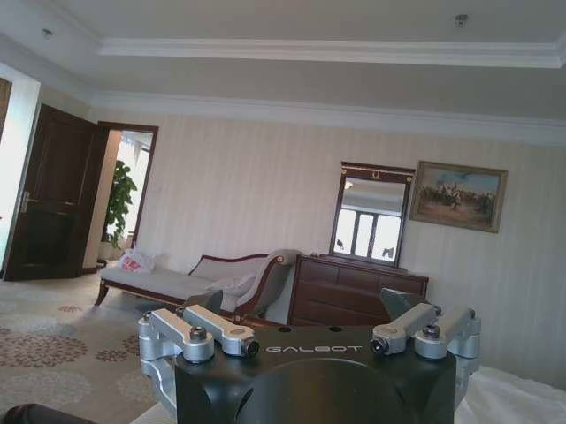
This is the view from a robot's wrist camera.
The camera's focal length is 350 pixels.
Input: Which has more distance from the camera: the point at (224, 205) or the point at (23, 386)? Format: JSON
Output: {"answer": "point at (224, 205)"}
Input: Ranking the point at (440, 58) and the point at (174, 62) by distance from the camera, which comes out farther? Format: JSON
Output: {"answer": "point at (174, 62)"}
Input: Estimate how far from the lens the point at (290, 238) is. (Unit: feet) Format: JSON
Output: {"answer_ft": 12.3}
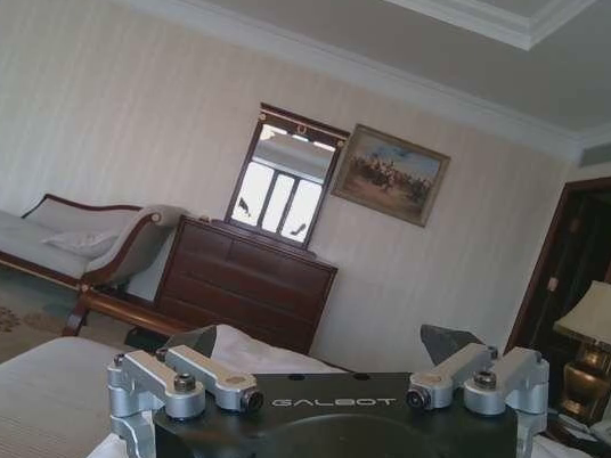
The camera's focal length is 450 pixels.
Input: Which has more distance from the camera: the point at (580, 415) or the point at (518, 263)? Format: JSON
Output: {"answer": "point at (518, 263)"}
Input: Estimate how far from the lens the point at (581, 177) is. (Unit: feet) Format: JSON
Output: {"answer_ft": 11.3}
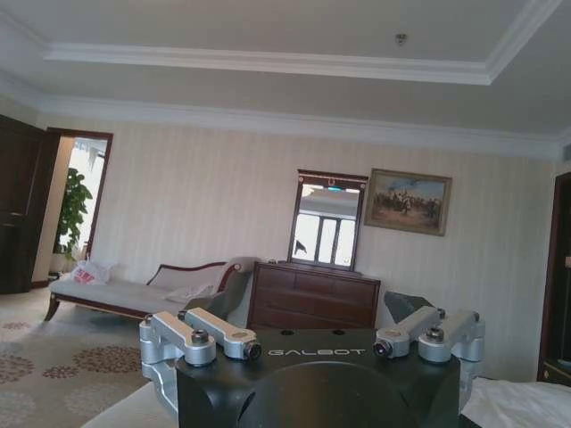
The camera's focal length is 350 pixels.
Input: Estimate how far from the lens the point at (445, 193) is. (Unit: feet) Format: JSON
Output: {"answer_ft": 11.6}
